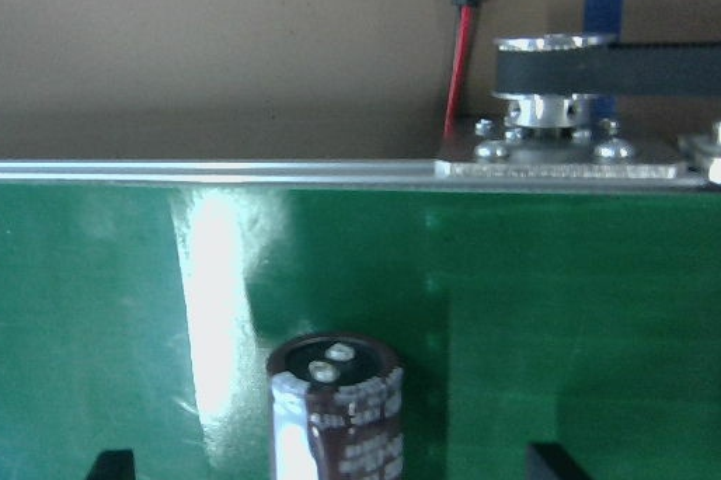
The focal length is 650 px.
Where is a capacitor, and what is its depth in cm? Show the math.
Location: (337, 440)
Edges: (272, 445), (401, 445)
Size in the image = 401 - 272 = 129 px
Real size ≈ 2.9 cm
Depth = focal length * real size / size in the image = 650 * 2.9 / 129 = 14.6 cm
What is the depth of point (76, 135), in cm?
24.3
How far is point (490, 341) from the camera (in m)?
0.146
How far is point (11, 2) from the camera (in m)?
0.235
